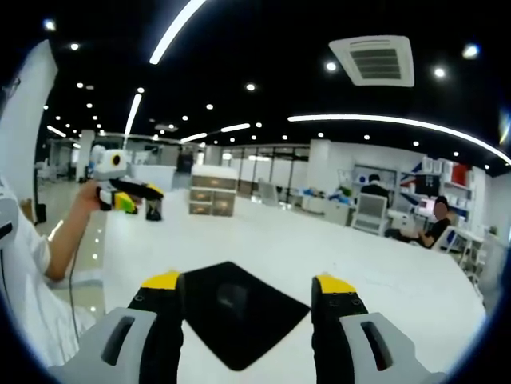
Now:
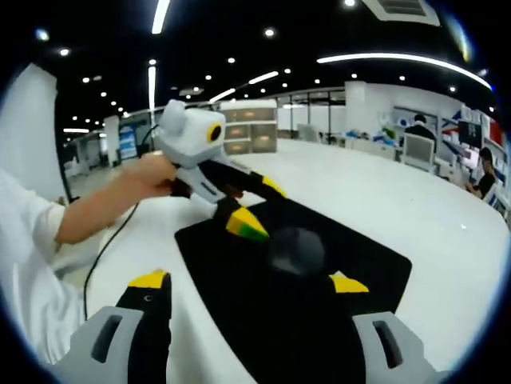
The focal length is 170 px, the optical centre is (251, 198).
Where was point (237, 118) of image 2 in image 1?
[203, 184]
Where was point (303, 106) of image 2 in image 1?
[267, 160]
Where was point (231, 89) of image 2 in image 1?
[203, 133]
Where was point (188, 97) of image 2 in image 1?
[162, 132]
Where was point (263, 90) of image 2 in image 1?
[232, 139]
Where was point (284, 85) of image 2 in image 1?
[253, 137]
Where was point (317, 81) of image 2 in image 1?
[285, 137]
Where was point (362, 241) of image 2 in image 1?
[277, 293]
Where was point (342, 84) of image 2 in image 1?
[308, 142]
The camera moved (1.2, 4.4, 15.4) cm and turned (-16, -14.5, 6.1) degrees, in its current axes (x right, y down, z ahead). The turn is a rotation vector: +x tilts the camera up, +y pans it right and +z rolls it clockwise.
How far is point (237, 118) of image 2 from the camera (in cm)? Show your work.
In image 1: (203, 184)
Lens distortion: too large to triangulate
Depth by eye ≈ 62.3 cm
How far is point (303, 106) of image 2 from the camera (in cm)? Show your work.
In image 1: (267, 160)
Lens distortion: too large to triangulate
Depth by eye ≈ 551.8 cm
